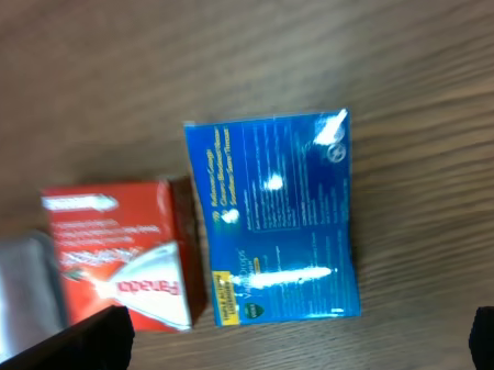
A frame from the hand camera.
* **lateral and vertical end effector move to the blue box at (271, 163) (inches; positive means right and up):** [-0.5, 0.5]
* **TCP to the blue box at (271, 163) along tool axis (inches):** 3.7
* **distance from fingertips to the red box at (122, 231) (inches):** 5.3
